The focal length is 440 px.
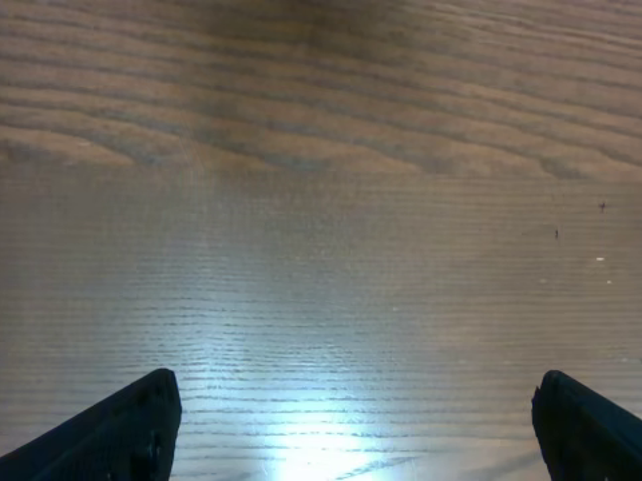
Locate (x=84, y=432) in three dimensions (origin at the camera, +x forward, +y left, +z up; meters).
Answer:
(0.069, 0.036, -0.030)

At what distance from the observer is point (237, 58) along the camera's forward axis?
0.241 m

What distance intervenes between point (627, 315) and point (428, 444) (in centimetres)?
16.4

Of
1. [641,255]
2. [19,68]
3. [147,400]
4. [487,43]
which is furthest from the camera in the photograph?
[641,255]

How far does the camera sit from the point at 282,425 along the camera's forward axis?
0.866 feet

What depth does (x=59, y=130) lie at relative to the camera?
0.235 m

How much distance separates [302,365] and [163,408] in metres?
0.174

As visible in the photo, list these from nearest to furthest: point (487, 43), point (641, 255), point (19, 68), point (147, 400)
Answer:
point (147, 400)
point (19, 68)
point (487, 43)
point (641, 255)

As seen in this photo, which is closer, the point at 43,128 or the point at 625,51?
the point at 43,128

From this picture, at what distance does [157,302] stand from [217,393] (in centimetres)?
6.3

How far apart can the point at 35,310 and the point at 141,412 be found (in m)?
0.197

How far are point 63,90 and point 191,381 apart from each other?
171 mm

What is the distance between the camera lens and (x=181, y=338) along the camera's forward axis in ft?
0.827

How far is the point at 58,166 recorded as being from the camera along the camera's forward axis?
9.32 inches

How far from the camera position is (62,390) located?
248mm

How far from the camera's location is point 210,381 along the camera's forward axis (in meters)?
0.256

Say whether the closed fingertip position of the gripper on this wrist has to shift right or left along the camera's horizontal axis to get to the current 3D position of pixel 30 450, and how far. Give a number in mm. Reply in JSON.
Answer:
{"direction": "left", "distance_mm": 47}

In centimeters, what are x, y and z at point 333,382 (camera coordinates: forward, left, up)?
(26.5, -0.8, -8.7)

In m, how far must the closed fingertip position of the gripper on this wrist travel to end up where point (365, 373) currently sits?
0.180

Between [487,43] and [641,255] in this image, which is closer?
[487,43]

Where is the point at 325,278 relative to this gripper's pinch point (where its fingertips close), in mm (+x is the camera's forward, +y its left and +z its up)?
(163, 3, 11)

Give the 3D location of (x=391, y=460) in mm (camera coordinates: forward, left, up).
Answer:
(275, -45, -141)

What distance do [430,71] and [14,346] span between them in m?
0.277

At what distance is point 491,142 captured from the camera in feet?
0.856

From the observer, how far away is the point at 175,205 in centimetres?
24.5

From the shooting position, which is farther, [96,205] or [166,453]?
[96,205]

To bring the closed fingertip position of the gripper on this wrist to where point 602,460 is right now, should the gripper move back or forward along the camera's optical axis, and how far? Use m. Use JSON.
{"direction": "back", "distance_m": 0.027}
